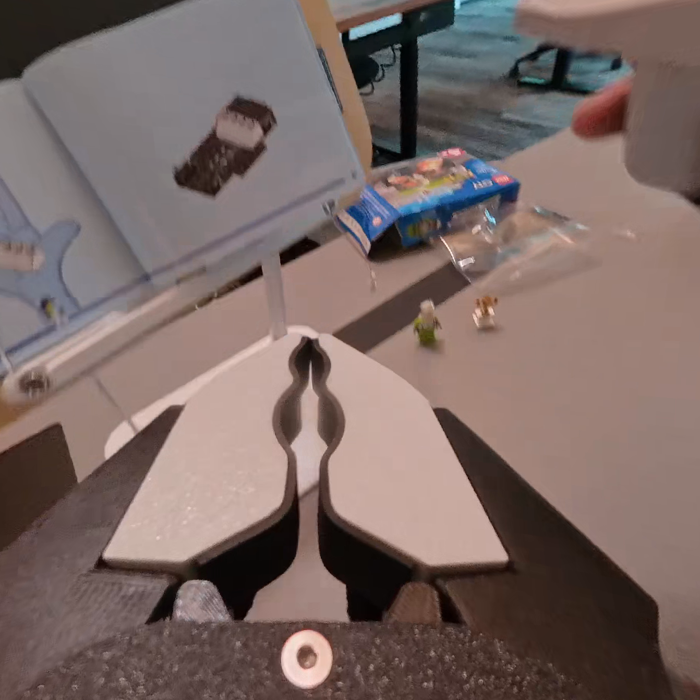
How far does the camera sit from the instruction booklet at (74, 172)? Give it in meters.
About 0.189 m from the camera.

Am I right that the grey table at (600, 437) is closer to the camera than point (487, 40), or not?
Yes.

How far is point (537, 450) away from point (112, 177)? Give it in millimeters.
Looks like 321 mm.

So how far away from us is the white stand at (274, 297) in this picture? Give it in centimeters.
The camera is 33.7 cm from the white stand at (274, 297).

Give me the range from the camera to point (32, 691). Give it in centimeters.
I'd say 4.1 cm.

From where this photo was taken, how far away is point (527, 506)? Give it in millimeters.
75 mm from the camera.

